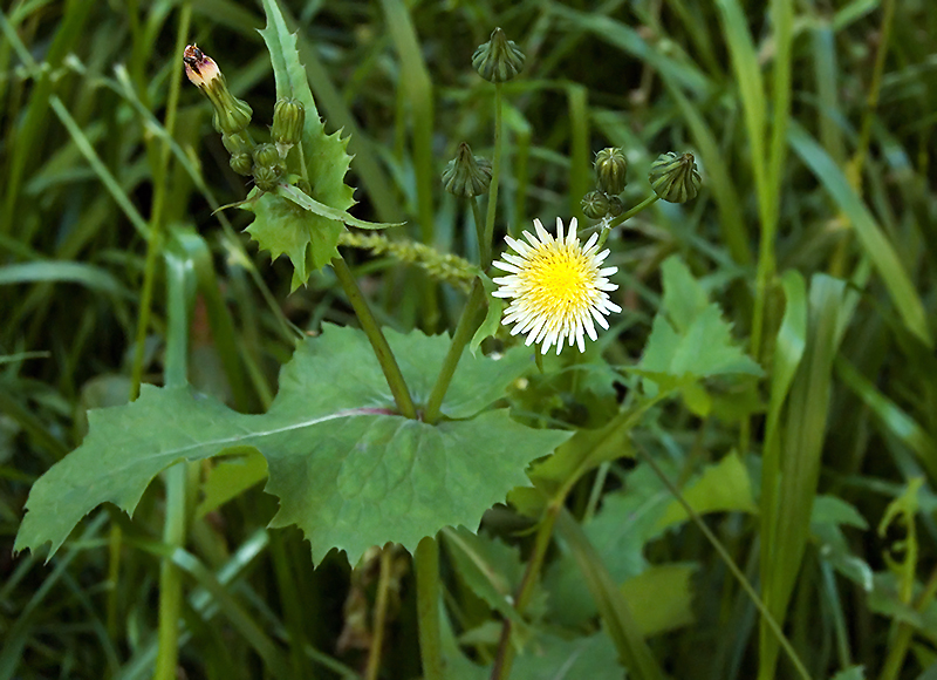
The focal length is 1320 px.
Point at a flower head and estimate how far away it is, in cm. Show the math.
Position in the image: (555, 287)
Edges: (534, 221), (580, 351)
Size in pixels = √((580 − 534)² + (351 − 221)²) = 138 px
True size ≈ 2.5 cm
Depth = focal length × true size / size in pixels = 1320 × 2.5 / 138 = 23.9 cm
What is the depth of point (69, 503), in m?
0.23
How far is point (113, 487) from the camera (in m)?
0.23
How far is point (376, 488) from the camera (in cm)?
23.9
